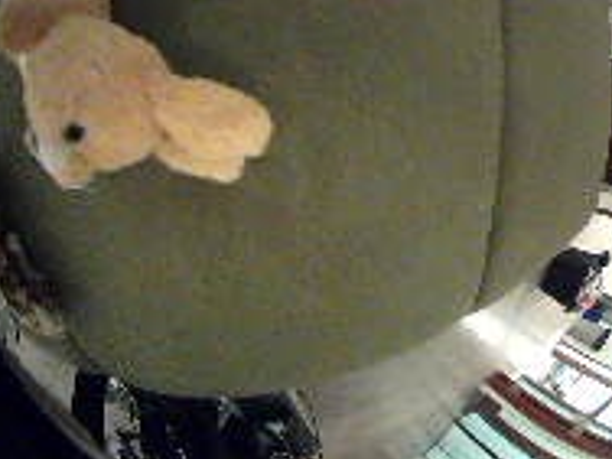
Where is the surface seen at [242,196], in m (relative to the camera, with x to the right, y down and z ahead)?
(-0.046, -0.021, 0.184)

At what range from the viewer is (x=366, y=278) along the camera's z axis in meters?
0.246

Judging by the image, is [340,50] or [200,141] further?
[340,50]

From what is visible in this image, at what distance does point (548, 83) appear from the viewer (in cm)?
18.1

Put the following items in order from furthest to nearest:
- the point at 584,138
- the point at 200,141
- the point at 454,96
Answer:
1. the point at 584,138
2. the point at 454,96
3. the point at 200,141

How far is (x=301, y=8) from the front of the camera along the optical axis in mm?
123

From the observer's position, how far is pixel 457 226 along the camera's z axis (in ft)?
0.804

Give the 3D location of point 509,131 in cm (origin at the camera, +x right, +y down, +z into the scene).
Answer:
(23.3, -9.4, 20.3)

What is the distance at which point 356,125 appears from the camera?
0.171 m

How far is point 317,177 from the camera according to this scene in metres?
0.186

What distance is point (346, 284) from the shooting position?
24.4 cm

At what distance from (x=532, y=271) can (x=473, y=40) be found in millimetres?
456

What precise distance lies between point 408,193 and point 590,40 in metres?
0.540

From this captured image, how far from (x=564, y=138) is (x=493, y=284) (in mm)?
275

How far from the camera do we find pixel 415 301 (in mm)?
284

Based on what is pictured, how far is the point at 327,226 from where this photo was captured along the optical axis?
0.683 feet

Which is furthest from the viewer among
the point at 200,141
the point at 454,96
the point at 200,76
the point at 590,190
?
the point at 590,190

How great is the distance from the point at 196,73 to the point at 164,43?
32 mm

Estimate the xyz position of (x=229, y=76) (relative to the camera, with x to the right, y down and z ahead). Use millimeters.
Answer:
(-57, -93, 142)

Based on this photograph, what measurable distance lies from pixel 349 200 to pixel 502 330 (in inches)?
78.79

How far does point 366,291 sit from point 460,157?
0.543ft

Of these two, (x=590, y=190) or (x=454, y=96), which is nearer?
(x=454, y=96)
